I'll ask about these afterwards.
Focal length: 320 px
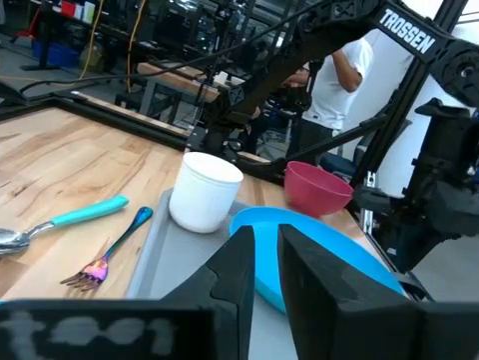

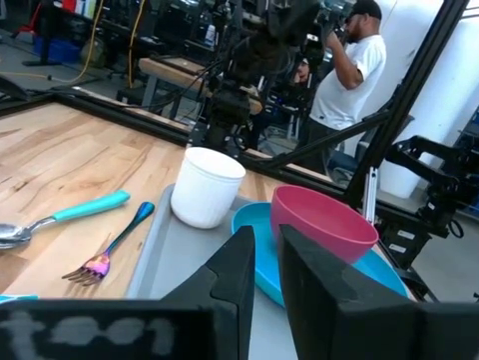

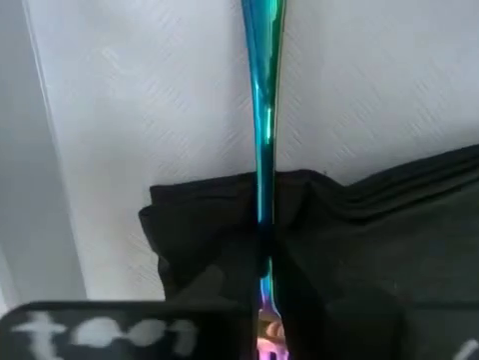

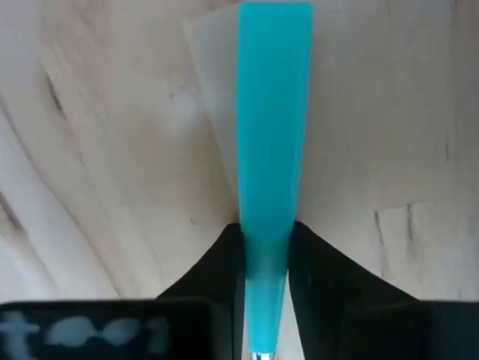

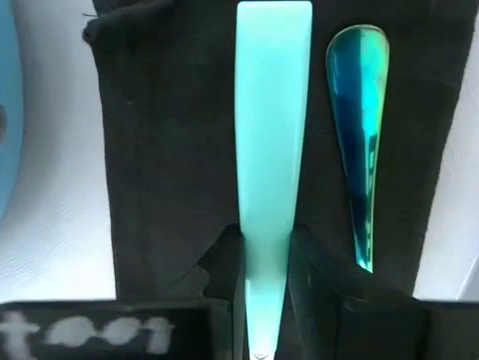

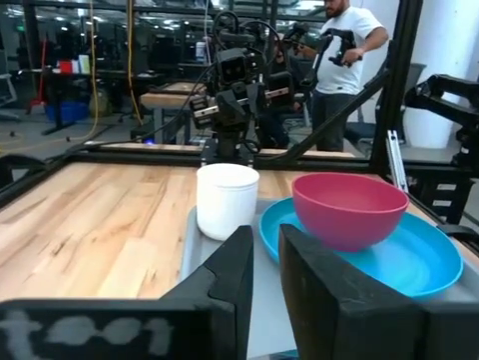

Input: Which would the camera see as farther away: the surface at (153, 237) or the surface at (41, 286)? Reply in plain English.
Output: As for the surface at (153, 237) and the surface at (41, 286), the farther away is the surface at (153, 237).
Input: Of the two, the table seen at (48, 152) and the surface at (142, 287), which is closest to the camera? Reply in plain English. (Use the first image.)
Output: Of the table seen at (48, 152) and the surface at (142, 287), the lower depth value goes to the surface at (142, 287).
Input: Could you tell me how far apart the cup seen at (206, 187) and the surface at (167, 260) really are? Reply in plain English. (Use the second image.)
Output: Measured in 3D, the distance from the cup seen at (206, 187) to the surface at (167, 260) is 4.1 inches.
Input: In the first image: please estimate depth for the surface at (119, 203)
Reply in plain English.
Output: The picture puts the surface at (119, 203) at a depth of 16.8 inches.
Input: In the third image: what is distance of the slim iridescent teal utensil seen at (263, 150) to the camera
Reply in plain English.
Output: The distance between the lens and the slim iridescent teal utensil seen at (263, 150) is 4.2 inches.
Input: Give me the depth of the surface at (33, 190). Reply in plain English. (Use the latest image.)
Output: The range from the camera to the surface at (33, 190) is 23.5 inches.
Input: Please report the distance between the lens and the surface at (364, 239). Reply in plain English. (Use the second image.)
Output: From the lens, the surface at (364, 239) is about 17.8 inches away.
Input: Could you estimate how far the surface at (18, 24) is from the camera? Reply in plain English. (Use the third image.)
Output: The camera is separated from the surface at (18, 24) by 3.5 inches.
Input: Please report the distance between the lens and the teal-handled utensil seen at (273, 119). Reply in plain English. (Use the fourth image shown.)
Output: The teal-handled utensil seen at (273, 119) lies at roughly 3.4 inches from the camera.
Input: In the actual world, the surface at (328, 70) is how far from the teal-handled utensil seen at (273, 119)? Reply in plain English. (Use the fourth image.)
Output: distance from the surface at (328, 70) to the teal-handled utensil seen at (273, 119) is roughly 1.0 inches
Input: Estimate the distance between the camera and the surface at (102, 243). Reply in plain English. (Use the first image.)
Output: The range from the camera to the surface at (102, 243) is 14.3 inches.
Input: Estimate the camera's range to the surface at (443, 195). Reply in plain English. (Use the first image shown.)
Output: The camera is separated from the surface at (443, 195) by 14.9 inches.
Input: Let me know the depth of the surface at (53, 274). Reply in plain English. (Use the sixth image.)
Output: The surface at (53, 274) has a depth from the camera of 14.9 inches.
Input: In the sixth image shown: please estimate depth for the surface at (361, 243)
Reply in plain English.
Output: From the look of it, the surface at (361, 243) is 15.7 inches from the camera.
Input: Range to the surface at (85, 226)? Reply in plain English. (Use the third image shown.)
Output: The estimated depth of the surface at (85, 226) from the camera is 4.6 inches.
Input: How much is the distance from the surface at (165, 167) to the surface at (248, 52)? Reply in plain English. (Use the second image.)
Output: Taking depth into account, the surface at (165, 167) and the surface at (248, 52) are 10.3 inches apart.
